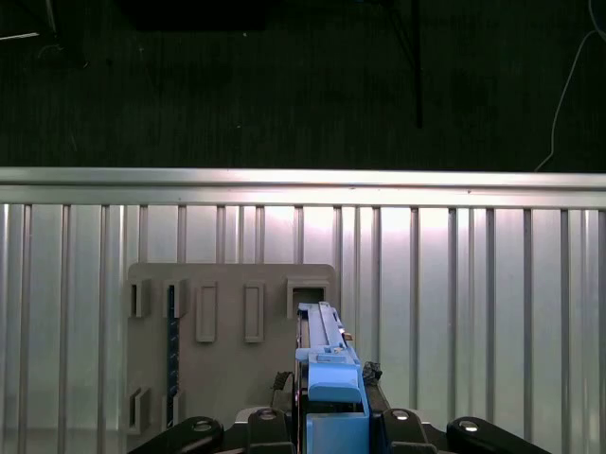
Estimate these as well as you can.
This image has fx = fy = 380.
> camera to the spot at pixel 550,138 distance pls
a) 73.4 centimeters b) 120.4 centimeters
b
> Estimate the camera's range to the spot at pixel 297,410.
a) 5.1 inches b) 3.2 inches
a
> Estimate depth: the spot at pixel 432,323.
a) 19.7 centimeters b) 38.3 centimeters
b
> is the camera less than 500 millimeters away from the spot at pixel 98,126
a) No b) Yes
a
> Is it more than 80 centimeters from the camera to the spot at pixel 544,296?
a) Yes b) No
b
